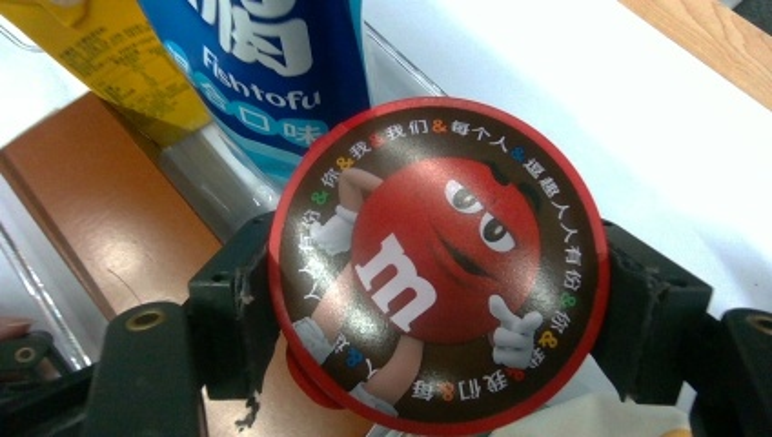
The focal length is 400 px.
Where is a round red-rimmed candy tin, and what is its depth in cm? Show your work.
Location: (437, 241)
Edges: (270, 265), (607, 265)
Apparent size = 607 - 270 = 337 px
Actual size ≈ 6.6 cm
Distance from the camera = focal length · actual size / apparent size = 400 · 6.6 / 337 = 7.8 cm
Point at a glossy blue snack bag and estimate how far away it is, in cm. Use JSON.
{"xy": [266, 53], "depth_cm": 8.8}
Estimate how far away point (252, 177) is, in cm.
22.5
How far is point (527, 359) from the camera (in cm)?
7.4
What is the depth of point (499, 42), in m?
0.256
